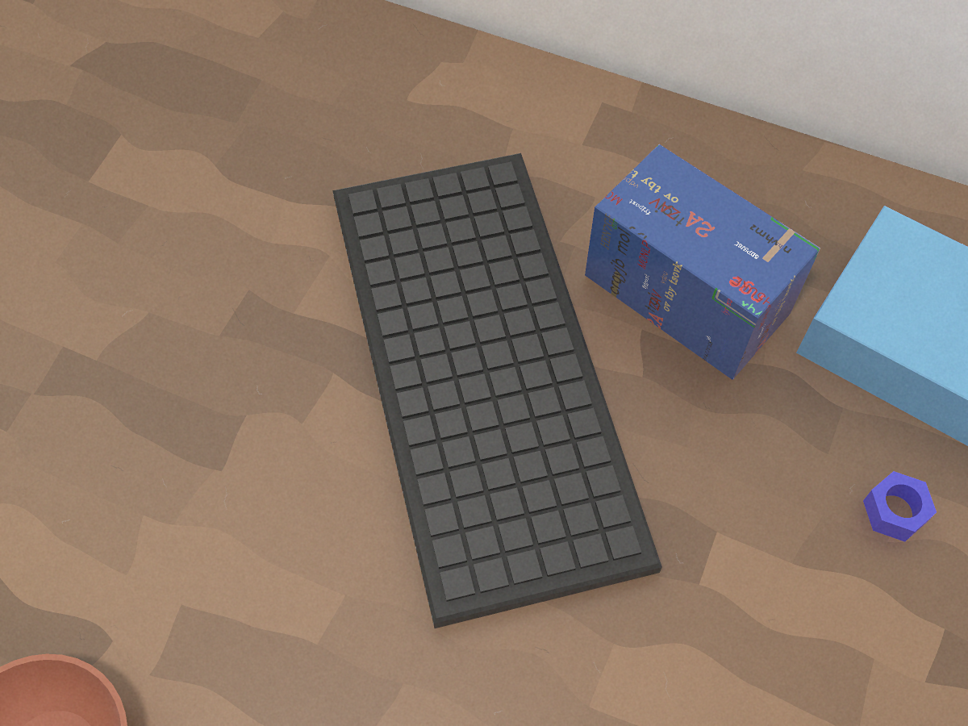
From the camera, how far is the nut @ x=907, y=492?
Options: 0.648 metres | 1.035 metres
0.648 metres
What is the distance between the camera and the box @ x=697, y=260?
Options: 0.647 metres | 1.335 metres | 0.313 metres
0.647 metres
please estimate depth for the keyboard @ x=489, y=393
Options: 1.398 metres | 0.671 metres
0.671 metres
